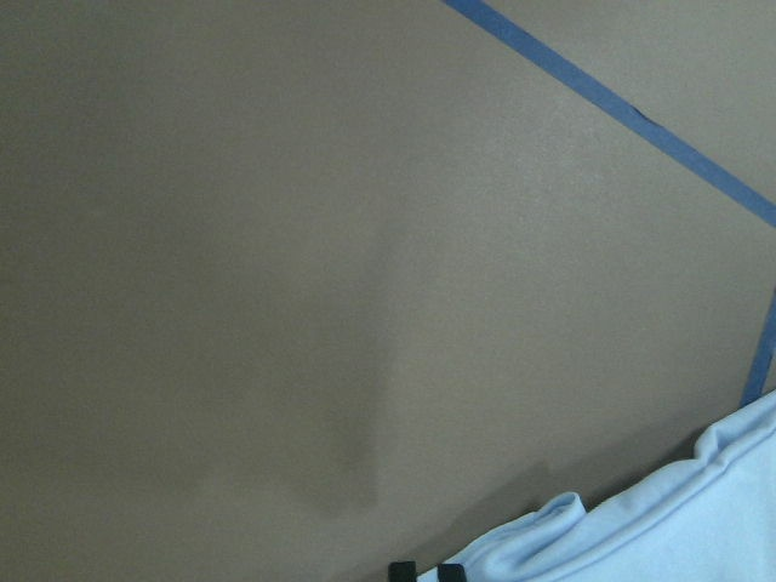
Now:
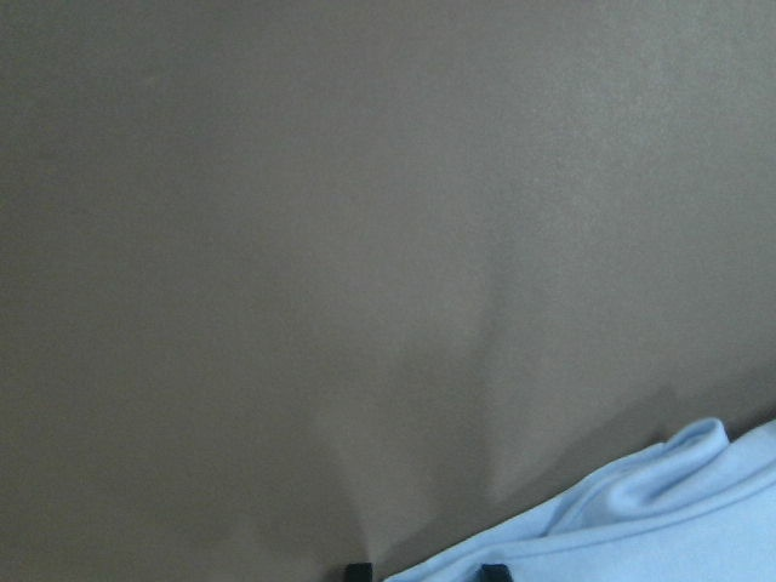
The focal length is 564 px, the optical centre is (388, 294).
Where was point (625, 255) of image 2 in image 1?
[507, 352]
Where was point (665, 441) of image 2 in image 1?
[536, 511]
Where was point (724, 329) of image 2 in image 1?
[589, 412]
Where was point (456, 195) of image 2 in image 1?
[364, 305]
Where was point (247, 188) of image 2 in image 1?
[182, 304]
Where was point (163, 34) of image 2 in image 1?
[108, 170]
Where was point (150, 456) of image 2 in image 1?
[91, 541]
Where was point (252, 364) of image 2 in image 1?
[183, 457]
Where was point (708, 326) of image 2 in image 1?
[576, 410]
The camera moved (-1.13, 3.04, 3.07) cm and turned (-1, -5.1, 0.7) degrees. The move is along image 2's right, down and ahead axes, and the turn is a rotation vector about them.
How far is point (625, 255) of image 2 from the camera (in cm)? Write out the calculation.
Match in image 1: (507, 352)
Lens distortion: small
Corrected for the turn = (507, 352) rotated by (1, 5.1, -0.7) degrees = (561, 341)
Disparity in y = 341 − 255 = 86 px
Pixels from centre = 341 − 294 = 47 px
Depth = (focal length × move down − pixels from centre × move ahead) / disparity = (564 × 3.04 − 47 × 3.07) / 86 = (1714.56 − 144.29) / 86 = 1570.27 / 86 = 18.3 cm
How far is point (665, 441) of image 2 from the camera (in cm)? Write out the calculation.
Match in image 1: (536, 511)
Lens distortion: small
Corrected for the turn = (536, 511) rotated by (1, 5.1, -0.7) degrees = (593, 504)
Disparity in x = 593 − 665 = -72 px
Pixels from centre = 593 − 388 = 205 px
Depth = (focal length × move right − pixels from centre × move ahead) / disparity = (564 × (-1.13) − 205 × 3.07) / (-72) = (-637.32 − 629.35) / (-72) = -1266.67 / (-72) = 17.6 cm
